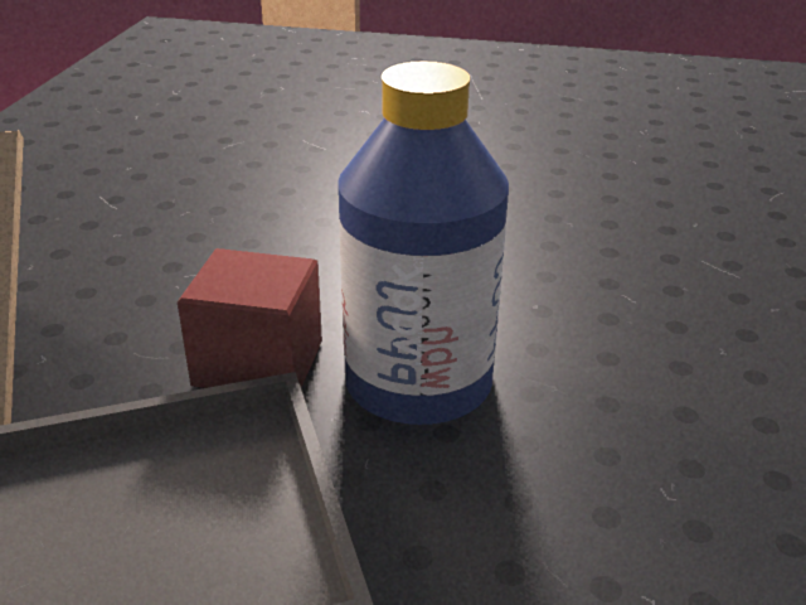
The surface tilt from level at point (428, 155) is 54 deg.
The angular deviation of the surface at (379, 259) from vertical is 0 deg.
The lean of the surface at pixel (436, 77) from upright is 90 deg.
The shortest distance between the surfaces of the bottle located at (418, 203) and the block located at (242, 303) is 0.6 inches.
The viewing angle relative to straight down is 56 deg.
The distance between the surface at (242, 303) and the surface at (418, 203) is 3.4 inches.
